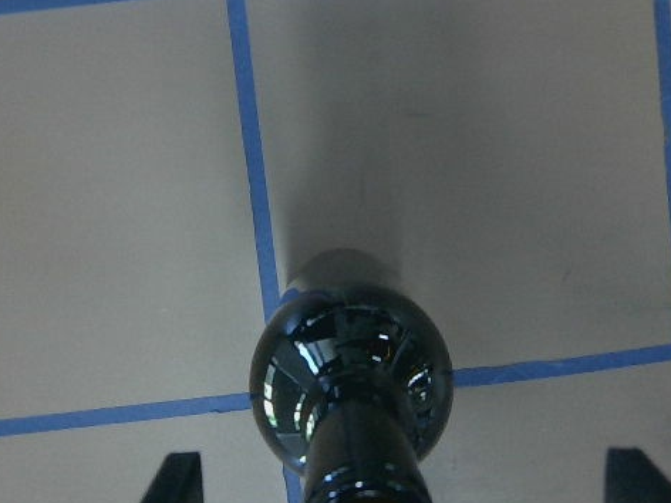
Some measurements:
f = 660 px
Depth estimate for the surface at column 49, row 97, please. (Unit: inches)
14.4 inches.
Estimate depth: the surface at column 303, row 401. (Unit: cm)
Close to 21.1 centimeters.
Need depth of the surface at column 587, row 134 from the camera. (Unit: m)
Around 0.371 meters.
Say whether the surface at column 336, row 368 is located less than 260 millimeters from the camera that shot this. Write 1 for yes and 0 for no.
1
